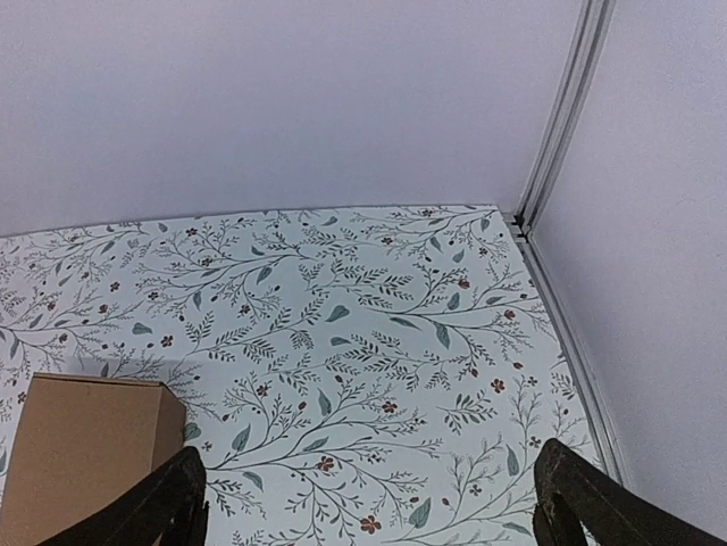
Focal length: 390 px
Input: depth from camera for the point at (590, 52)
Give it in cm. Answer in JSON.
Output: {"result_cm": 39.9}
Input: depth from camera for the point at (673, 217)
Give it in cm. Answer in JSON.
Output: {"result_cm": 31.6}
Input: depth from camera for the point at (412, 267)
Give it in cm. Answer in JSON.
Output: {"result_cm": 52.5}
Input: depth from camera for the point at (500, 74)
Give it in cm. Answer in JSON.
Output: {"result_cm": 45.0}
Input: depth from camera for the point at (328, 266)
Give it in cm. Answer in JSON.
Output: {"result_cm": 52.0}
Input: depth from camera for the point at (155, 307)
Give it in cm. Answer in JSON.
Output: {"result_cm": 46.2}
